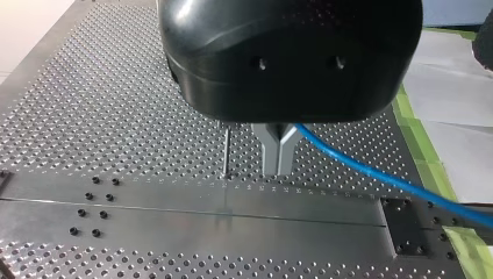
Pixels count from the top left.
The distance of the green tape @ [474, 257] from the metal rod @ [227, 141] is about 15 in.
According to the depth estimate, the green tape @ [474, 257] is 20 in from the camera.
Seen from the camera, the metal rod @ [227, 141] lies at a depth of 21 in.
